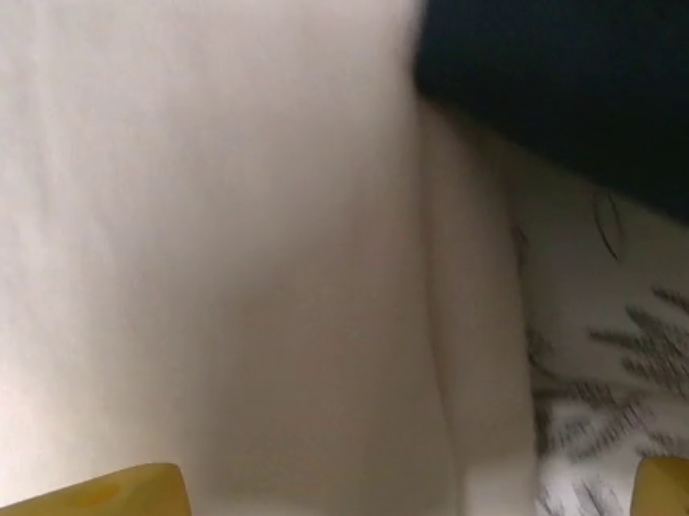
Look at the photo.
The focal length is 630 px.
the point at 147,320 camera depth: 11 cm.
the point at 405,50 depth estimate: 10 cm.
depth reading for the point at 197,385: 11 cm.
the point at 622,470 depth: 11 cm.
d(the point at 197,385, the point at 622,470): 8 cm.
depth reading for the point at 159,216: 11 cm.
